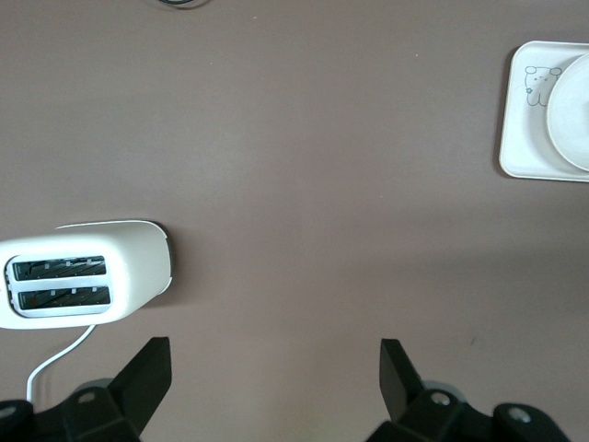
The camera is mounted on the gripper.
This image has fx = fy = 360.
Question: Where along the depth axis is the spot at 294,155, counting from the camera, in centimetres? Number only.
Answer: 62

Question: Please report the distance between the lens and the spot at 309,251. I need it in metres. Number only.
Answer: 0.63

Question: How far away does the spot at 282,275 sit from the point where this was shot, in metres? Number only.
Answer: 0.64

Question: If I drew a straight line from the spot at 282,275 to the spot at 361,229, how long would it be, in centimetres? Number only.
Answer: 16

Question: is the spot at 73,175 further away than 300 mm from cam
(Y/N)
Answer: Y

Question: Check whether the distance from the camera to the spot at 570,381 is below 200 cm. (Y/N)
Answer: Y

